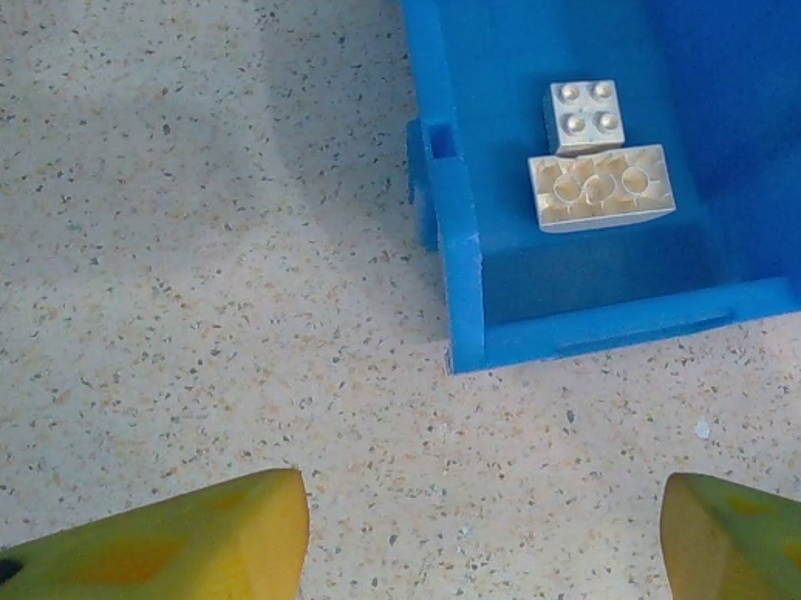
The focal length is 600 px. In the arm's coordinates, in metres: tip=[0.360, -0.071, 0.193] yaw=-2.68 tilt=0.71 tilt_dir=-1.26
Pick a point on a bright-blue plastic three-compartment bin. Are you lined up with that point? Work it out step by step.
Bright-blue plastic three-compartment bin: at (781, 48)
Where the gripper would land if lowered straight down: (433, 450)
Error right in the picture ≈ 0.123 m
Error up in the picture ≈ 0.149 m
Picture right, in the arm's axes = (cos(yaw), sin(yaw)) = (cos(-2.68), sin(-2.68)) = (-0.895, -0.445)
Picture up, in the arm's axes = (-sin(yaw), cos(yaw)) = (0.445, -0.895)
Move = error right * picture right + error up * picture up = 0.123 * (-0.895, -0.445) + 0.149 * (0.445, -0.895) = (-0.044, -0.188) m
Goal = tip + move = (0.360, -0.071) + (-0.044, -0.188) = (0.316, -0.259) m
Length of the move = sqrt((-0.044)^2 + (-0.188)^2) = 0.193 m
Lined up (within 0.02 m)? 0.193 >= 0.02, so no
